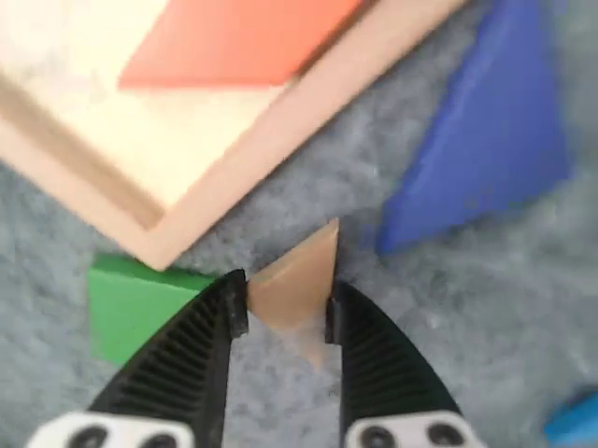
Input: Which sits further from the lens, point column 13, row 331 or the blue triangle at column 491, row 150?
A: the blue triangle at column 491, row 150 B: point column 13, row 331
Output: B
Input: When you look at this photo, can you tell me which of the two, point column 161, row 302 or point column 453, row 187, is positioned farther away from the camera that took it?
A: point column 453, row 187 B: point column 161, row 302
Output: B
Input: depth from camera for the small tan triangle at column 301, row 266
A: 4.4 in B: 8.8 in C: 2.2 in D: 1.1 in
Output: A
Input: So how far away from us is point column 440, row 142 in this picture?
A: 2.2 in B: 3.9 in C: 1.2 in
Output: B
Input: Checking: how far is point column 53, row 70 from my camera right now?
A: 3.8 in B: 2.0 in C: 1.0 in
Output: A
